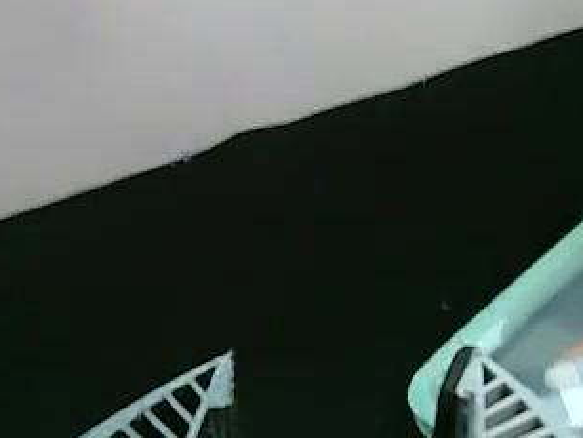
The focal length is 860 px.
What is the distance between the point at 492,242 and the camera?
443 millimetres

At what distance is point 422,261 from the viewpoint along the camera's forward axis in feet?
1.453

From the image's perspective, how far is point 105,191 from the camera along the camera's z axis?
0.535m

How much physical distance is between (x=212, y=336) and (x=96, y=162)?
0.241 meters

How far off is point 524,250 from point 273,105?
0.805 ft

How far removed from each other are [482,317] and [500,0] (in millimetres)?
263

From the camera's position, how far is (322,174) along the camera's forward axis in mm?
497

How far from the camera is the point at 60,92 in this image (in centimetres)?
60.3

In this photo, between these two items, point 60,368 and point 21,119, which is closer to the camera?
point 60,368

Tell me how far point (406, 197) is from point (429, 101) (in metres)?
0.075

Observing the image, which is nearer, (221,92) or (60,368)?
(60,368)

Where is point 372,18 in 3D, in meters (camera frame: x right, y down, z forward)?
(0.054, -0.135, 0.586)

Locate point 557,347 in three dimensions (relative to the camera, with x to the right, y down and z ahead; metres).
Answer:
(0.121, 0.058, 0.392)

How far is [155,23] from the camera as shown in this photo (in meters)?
0.584

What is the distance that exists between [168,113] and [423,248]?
246mm

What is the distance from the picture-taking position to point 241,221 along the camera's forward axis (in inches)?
19.18

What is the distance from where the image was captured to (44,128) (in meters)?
0.612

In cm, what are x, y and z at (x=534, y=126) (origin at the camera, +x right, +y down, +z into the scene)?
(13.6, -5.2, 48.6)

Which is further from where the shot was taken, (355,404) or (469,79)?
(469,79)

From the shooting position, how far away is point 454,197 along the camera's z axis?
18.36 inches

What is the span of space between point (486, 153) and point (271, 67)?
18.3 cm
